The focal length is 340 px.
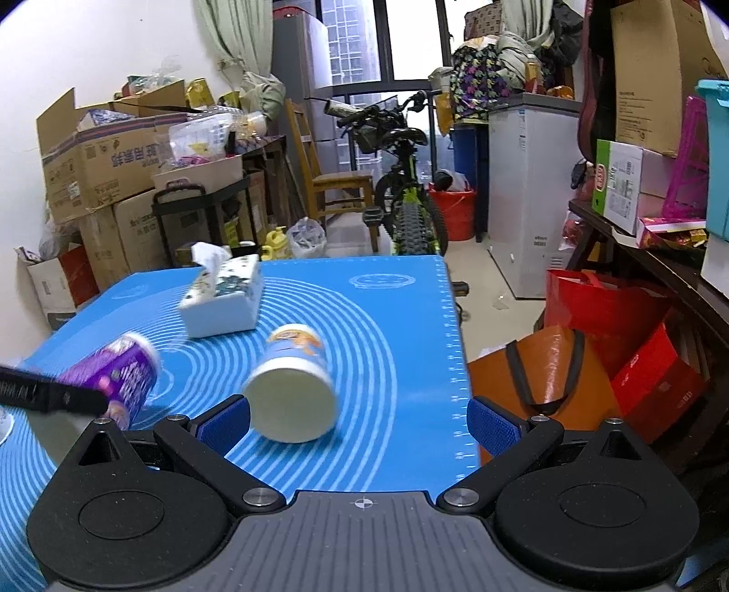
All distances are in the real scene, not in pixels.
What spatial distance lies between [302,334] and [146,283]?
0.49m

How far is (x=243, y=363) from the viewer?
32.9 cm

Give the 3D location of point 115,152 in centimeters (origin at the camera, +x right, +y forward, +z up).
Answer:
(-66.3, 64.2, 44.6)

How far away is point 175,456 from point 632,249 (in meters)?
0.81

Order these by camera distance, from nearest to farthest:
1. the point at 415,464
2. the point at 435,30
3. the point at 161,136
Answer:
the point at 415,464, the point at 161,136, the point at 435,30

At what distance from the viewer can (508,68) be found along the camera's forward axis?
45.54 inches

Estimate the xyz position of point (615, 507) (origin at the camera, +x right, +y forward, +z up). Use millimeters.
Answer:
(46, 43, -35)

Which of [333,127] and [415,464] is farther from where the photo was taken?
[333,127]

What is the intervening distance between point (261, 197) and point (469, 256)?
109.3cm

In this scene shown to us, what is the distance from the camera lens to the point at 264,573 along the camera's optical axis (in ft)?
0.12

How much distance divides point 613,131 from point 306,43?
6.562 ft

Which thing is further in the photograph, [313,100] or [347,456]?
[313,100]

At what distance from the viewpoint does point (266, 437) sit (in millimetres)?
243

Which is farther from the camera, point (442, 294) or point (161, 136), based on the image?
point (161, 136)

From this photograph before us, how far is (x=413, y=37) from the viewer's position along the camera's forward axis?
82.02 inches

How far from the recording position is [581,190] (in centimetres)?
91.4

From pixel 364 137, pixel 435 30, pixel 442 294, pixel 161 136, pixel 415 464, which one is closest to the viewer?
pixel 415 464

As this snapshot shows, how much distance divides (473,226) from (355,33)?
203.2 centimetres

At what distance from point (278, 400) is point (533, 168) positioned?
3.845ft

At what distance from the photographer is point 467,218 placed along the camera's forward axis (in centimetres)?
182.1

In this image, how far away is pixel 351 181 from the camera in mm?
1750

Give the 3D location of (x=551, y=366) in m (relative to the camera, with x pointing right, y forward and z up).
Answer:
(0.319, 0.516, -0.080)

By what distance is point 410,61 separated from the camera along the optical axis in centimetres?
221.2
